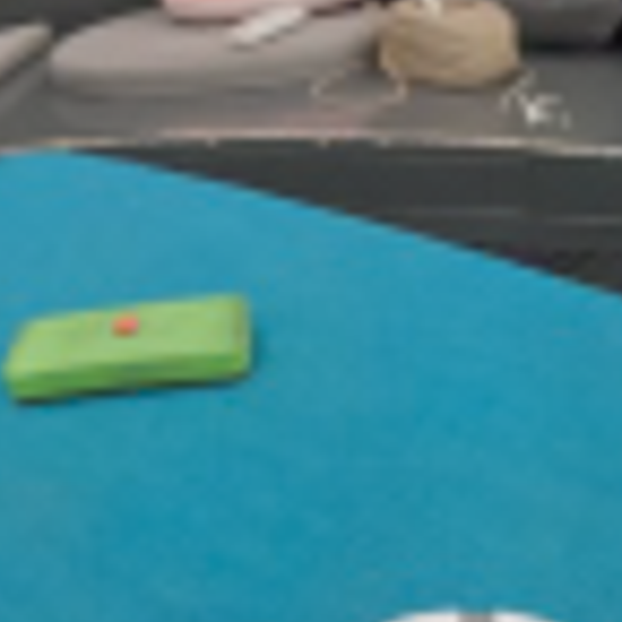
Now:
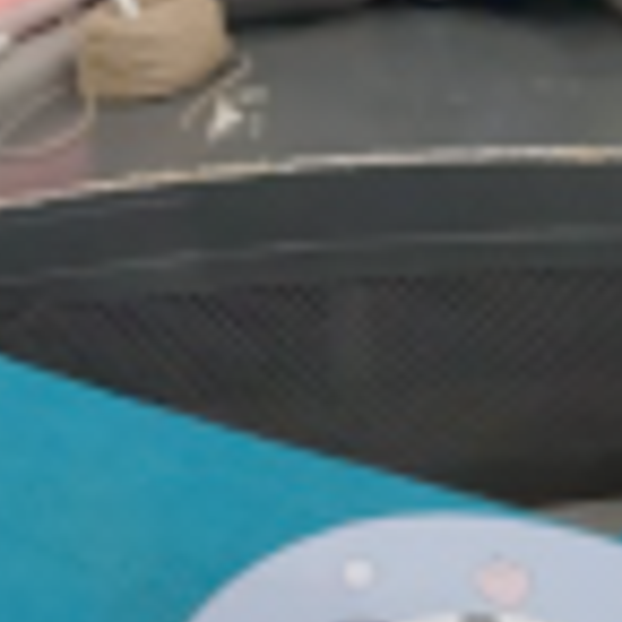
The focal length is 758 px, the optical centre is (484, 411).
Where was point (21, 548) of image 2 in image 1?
[514, 346]
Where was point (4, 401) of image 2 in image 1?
[447, 260]
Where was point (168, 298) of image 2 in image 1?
[483, 246]
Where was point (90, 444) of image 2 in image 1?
[545, 294]
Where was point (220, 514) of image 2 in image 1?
out of view
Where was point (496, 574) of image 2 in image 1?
out of view
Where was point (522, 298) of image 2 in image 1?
out of view
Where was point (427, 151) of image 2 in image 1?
out of view
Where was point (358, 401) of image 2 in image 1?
hidden
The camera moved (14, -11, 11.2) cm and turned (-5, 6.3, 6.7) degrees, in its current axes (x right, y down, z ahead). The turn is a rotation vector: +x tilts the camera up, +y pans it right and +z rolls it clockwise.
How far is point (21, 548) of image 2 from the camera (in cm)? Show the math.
In image 1: (514, 346)
Lens distortion: too large to triangulate
Estimated depth: about 23.7 cm
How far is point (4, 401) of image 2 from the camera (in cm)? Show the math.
In image 1: (447, 260)
Lens distortion: too large to triangulate
Estimated depth: about 29.3 cm
